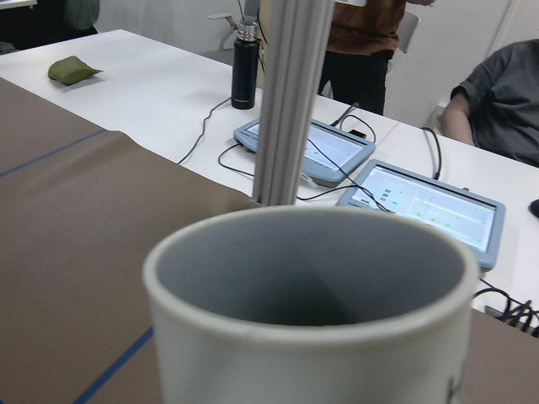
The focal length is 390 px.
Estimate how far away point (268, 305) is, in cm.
14.7
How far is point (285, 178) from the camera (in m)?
0.534
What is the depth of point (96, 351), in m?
0.410
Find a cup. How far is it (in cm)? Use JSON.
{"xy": [283, 305], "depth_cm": 14.8}
